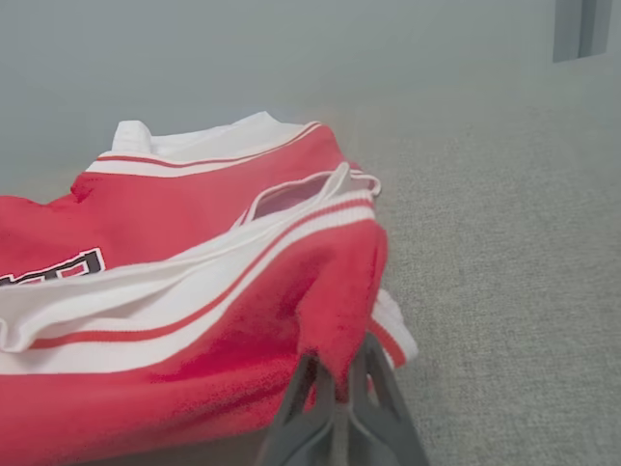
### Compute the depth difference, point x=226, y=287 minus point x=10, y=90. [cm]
-51.6

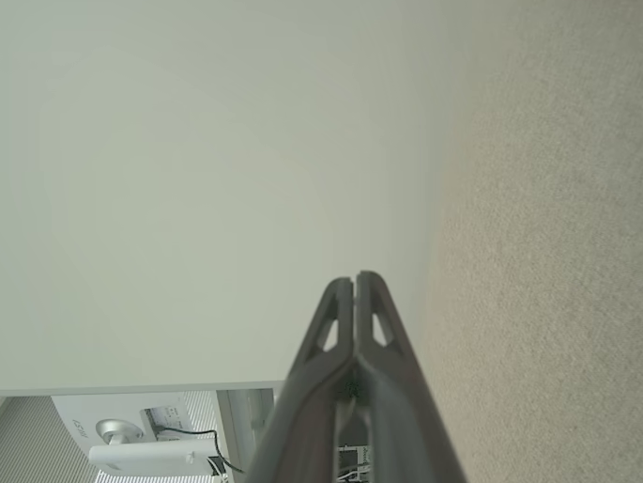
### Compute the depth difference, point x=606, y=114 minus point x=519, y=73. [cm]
-7.7

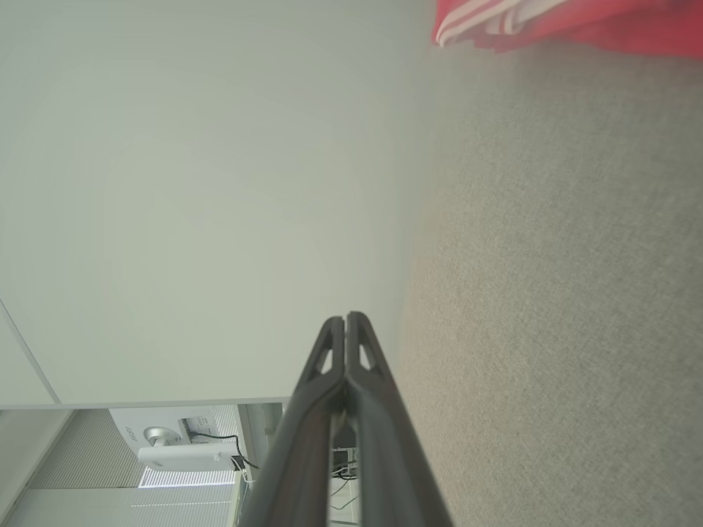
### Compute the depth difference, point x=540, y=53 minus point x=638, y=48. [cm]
6.4

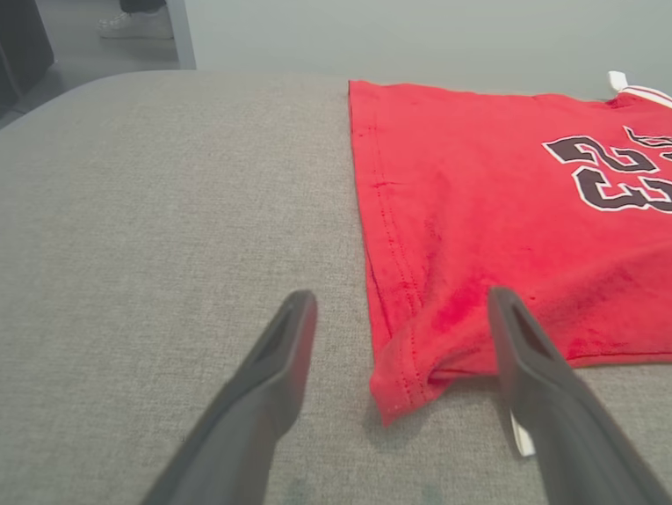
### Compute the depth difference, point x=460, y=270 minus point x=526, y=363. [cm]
12.5

